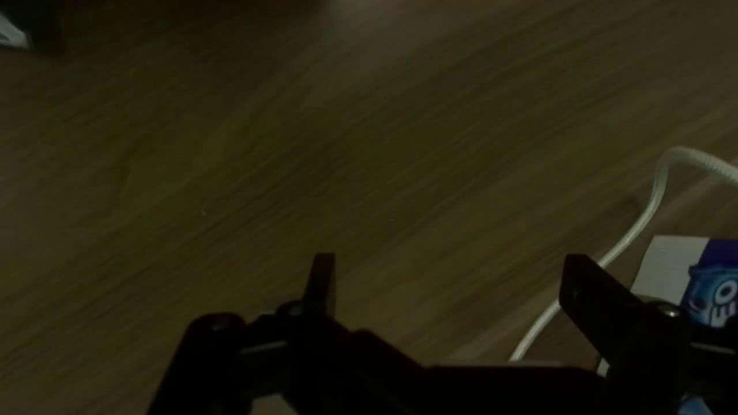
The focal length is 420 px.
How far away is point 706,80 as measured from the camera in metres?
0.288

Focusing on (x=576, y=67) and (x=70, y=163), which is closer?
(x=70, y=163)

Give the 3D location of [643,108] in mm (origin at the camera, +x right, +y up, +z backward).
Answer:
(179, 67, -278)

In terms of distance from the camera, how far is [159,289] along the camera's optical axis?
220mm

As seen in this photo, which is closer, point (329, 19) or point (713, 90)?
point (329, 19)

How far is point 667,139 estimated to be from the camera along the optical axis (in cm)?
28.3

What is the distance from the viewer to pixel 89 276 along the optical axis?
0.698 ft

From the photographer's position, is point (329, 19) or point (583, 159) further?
point (583, 159)

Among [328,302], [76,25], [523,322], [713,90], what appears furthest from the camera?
[713,90]

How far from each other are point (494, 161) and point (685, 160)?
0.140m

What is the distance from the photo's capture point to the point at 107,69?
211 mm

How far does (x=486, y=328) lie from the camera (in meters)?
0.261

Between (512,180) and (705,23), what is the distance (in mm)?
178

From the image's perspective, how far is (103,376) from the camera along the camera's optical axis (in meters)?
0.216

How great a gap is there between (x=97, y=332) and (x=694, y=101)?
0.389 metres

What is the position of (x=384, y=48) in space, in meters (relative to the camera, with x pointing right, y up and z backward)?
(0.008, 0.091, -0.240)

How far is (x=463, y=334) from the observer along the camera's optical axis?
258 millimetres

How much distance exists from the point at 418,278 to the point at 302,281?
6.8 centimetres

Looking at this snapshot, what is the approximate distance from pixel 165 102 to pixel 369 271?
141 millimetres

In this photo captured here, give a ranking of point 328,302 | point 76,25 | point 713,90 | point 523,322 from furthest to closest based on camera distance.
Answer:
point 713,90, point 523,322, point 76,25, point 328,302

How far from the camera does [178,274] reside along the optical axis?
0.728 ft

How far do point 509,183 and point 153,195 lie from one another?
202mm

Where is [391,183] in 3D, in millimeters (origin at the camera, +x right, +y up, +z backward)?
(12, 15, -244)
